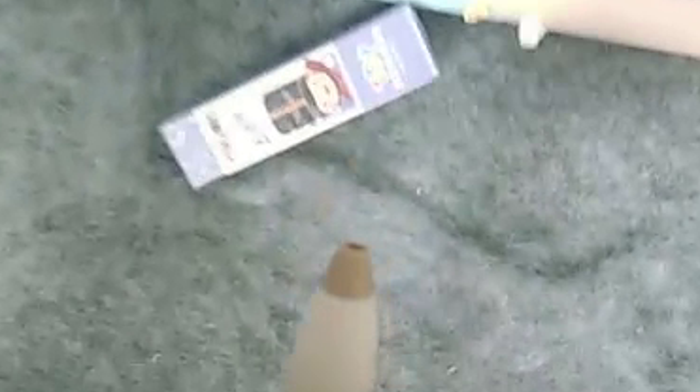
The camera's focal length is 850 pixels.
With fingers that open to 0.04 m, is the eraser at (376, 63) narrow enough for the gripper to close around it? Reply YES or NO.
YES.
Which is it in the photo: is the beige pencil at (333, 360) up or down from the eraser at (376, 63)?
down
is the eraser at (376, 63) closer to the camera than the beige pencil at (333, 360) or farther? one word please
farther
